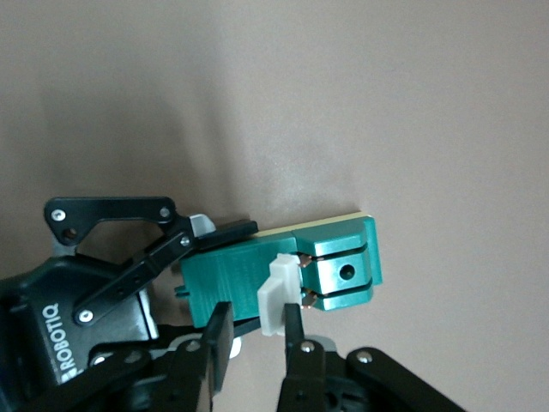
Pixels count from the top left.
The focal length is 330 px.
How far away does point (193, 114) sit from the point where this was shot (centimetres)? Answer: 20.6
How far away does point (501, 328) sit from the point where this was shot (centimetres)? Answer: 25.3
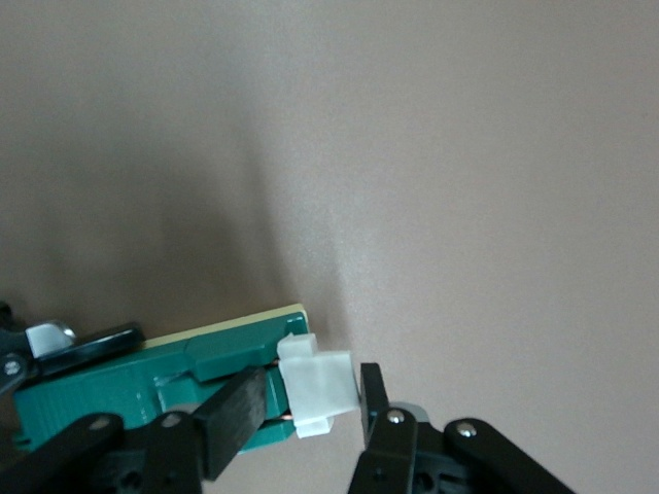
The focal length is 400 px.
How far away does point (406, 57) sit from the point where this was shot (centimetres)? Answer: 20.4
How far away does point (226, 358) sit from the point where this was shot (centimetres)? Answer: 15.2
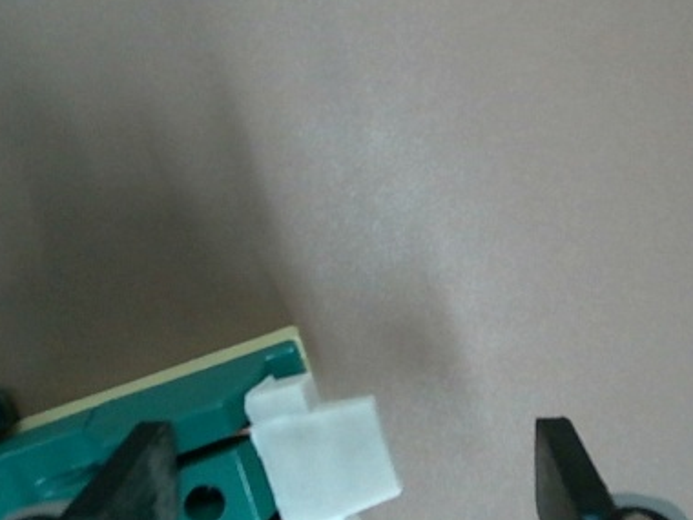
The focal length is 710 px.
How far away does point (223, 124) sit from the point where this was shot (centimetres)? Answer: 20.0
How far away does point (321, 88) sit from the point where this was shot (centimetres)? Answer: 20.3
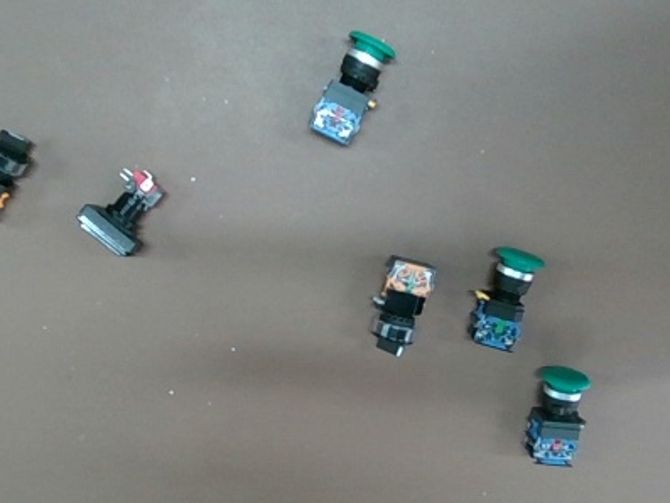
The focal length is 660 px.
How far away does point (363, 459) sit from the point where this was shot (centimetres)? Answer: 56.5
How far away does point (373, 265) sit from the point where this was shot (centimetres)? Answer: 53.9
